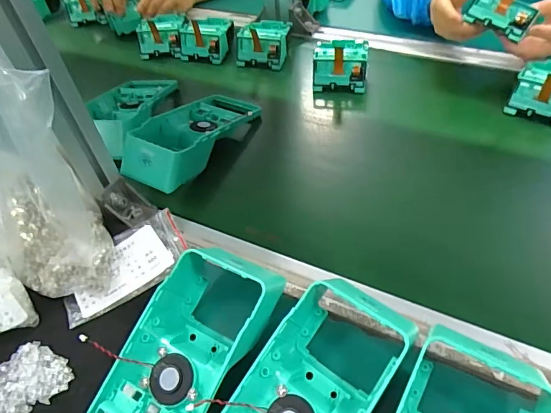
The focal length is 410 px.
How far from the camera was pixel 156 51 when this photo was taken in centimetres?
68.8

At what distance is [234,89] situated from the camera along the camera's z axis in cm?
60.3

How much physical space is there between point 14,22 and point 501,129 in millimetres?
518

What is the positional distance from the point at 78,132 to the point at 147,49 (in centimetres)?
36.3

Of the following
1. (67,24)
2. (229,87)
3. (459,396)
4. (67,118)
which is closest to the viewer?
(459,396)

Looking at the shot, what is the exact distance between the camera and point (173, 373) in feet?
1.00

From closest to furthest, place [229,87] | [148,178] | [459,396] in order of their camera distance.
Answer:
[459,396] → [148,178] → [229,87]

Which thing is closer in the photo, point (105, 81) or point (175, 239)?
point (175, 239)

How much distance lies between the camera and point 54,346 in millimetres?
351

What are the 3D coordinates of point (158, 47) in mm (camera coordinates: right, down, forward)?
(-194, -265, 686)

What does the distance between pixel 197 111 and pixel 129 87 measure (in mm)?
144

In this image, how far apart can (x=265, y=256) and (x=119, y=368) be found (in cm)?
16.0

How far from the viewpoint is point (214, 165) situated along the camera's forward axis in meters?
0.50

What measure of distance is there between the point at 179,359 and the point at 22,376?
131mm

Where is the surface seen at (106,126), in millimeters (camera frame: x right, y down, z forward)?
(-193, -91, 470)

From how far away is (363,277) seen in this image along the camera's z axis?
2.293 feet

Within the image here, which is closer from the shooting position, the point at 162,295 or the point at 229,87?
the point at 162,295

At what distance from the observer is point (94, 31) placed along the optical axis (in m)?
0.81

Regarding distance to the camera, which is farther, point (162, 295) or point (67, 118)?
point (67, 118)

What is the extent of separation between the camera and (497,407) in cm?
28.9

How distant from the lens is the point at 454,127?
527 mm

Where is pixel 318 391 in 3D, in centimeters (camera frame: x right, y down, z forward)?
(3.1, 13.6, 30.2)

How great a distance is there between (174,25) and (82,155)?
379 mm
